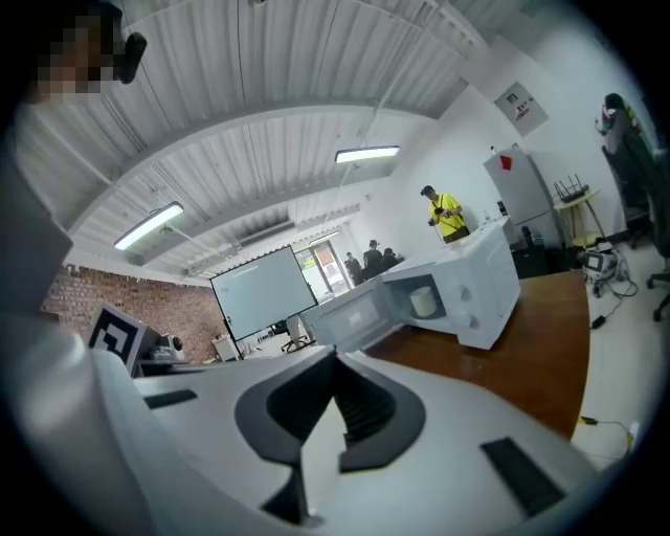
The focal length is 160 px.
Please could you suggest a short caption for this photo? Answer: Gripper facing an open white appliance
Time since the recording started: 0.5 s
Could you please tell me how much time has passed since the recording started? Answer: The recording started 0.5 seconds ago.
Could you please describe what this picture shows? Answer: A wide, round-edged view from a gripper shows an open white microwave-like box on a brown table, in a bright room with a whiteboard, a brick wall and several people in the background.
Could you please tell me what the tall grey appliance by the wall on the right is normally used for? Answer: It looks like a refrigerator, which is normally used to keep food and drinks cold.
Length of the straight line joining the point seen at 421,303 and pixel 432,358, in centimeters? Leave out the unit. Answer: 19.8
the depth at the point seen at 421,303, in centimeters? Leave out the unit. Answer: 51.8
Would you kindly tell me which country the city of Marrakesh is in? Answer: Morocco
